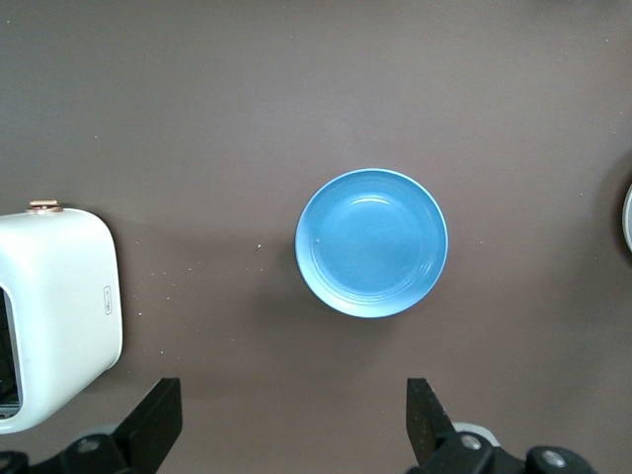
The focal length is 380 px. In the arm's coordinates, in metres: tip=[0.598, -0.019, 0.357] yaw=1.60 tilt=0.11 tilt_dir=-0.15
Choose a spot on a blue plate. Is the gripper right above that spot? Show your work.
Blue plate: at (371, 231)
Spot straight below the gripper: (316, 236)
Offset right in the image ≈ 0.074 m
Offset up in the image ≈ 0.005 m
Image right, in the arm's axes = (cos(yaw), sin(yaw)) = (cos(1.60), sin(1.60)) = (-0.029, 1.000)
Image up, in the arm's axes = (-sin(yaw), cos(yaw)) = (-1.000, -0.029)
Move = offset right × image right + offset up × image up = 0.074 × (-0.029, 1.000) + 0.005 × (-1.000, -0.029) = (-0.007, 0.074) m
Goal = tip + move = (0.598, -0.019) + (-0.007, 0.074) = (0.591, 0.055) m
Length of the move = √((-0.007)² + 0.074²) = 0.074 m
Lined up (within 0.02 m)? 0.074 ≥ 0.02, so no
